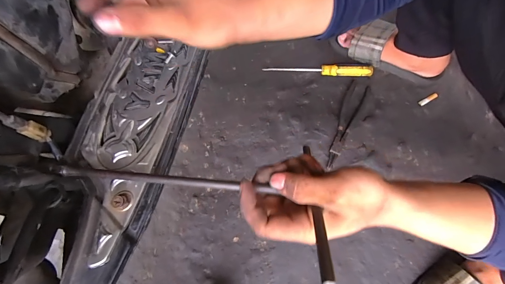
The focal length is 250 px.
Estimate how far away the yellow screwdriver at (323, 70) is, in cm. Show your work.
Edge pixels: (262, 68), (373, 72)
Physical span parallel to the image plane ≈ 26.6 cm
Span in the image = √((373 - 262)² + (72 - 68)²) = 111 px
Depth = focal length × physical span / span in the image = 250 × 26.6 / 111 = 59.9 cm
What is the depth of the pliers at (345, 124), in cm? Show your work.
Edge pixels: (360, 82), (327, 170)
Physical span parallel to the image plane ≈ 21.2 cm
Span in the image = √((360 - 327)² + (170 - 82)²) = 94 px
Depth = focal length × physical span / span in the image = 250 × 21.2 / 94 = 56.4 cm
